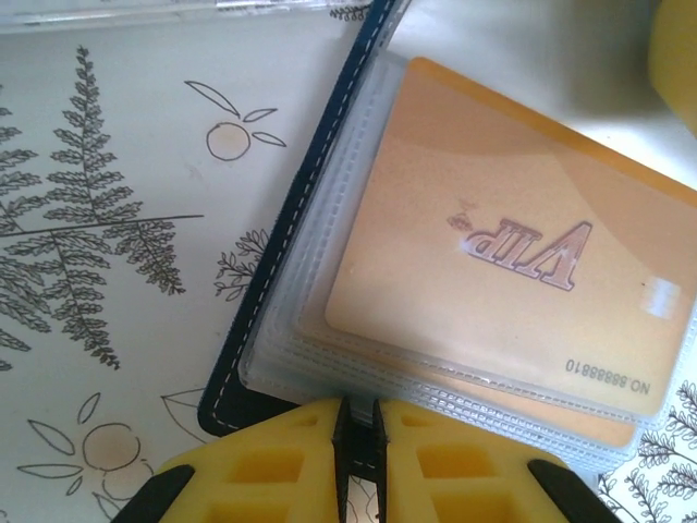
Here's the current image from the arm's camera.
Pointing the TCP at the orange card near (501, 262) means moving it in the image up.
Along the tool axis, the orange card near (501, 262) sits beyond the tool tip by 0.3 inches.
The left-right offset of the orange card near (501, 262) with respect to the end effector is 1.1 inches to the right.
